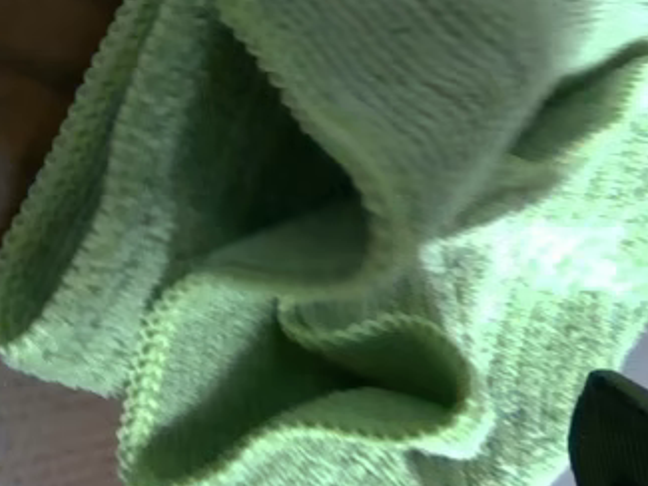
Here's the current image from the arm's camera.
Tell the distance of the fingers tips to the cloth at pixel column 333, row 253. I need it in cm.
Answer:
2.5 centimeters
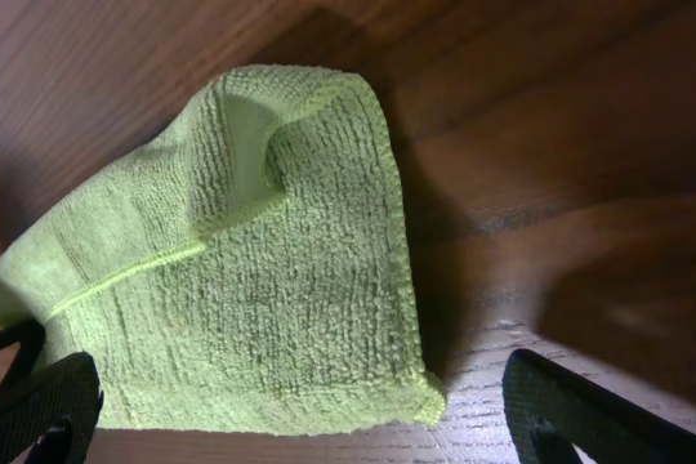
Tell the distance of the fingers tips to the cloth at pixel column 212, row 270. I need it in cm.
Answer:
6.3 centimeters
